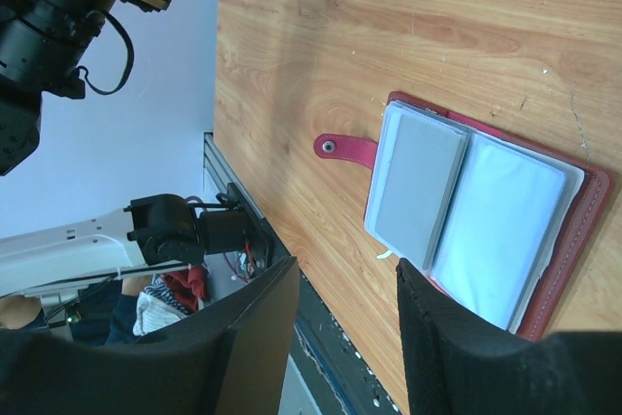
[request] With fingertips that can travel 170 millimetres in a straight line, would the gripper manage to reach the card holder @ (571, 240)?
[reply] Yes.
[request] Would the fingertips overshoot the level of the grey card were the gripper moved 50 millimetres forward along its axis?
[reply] No.
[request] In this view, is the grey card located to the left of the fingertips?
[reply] No.
